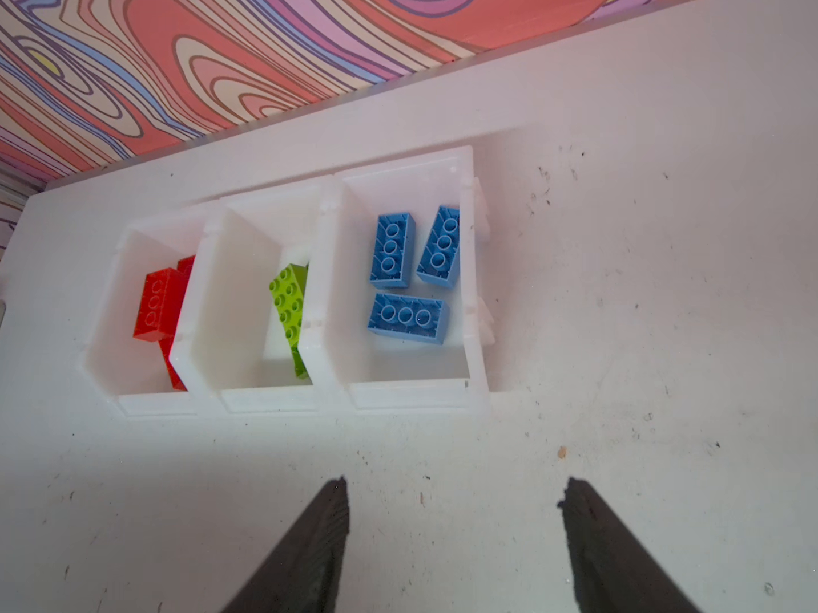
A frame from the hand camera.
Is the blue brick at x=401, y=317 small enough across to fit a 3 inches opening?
yes
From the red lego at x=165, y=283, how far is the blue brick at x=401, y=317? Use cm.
25.1 centimeters
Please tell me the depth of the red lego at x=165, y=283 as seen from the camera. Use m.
0.382 meters
